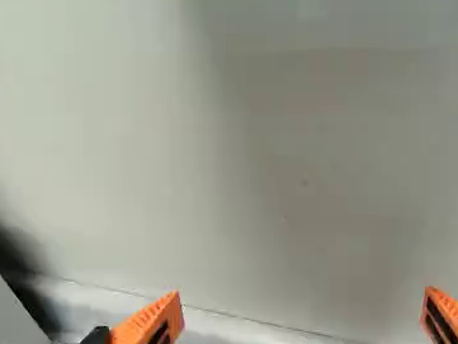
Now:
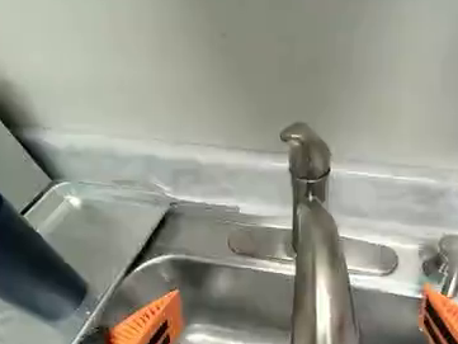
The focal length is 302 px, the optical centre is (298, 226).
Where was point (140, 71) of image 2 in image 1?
[177, 242]
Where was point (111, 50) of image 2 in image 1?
[147, 219]
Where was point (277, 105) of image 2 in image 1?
[340, 293]
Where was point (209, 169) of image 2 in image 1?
out of view
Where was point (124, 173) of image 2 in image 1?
hidden
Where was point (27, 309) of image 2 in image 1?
out of view
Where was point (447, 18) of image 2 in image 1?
out of view
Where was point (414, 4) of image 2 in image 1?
out of view
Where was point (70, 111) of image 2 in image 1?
[91, 266]
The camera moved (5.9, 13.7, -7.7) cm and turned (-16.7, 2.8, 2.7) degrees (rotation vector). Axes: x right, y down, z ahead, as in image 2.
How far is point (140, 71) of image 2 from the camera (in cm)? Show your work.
Match in image 1: (177, 242)
Lens distortion: small
Without the rotation = (177, 242) rotated by (16.7, -2.8, -2.7) degrees = (155, 158)
Disparity in y = 158 − 71 = 87 px
Pixels from centre = 158 − 226 = -68 px
Depth = (focal length × move down − pixels from centre × move ahead) / disparity = (302 × 13.7 − (-68) × (-7.7)) / 87 = (4137.4 − 523.6) / 87 = 3613.8 / 87 = 41.5 cm
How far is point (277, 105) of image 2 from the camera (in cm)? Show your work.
Match in image 1: (340, 293)
Lens distortion: small
Without the rotation = (340, 293) rotated by (16.7, -2.8, -2.7) degrees = (325, 202)
Disparity in y = 202 − 105 = 97 px
Pixels from centre = 202 − 226 = -24 px
Depth = (focal length × move down − pixels from centre × move ahead) / disparity = (302 × 13.7 − (-24) × (-7.7)) / 97 = (4137.4 − 184.8) / 97 = 3952.6 / 97 = 40.7 cm
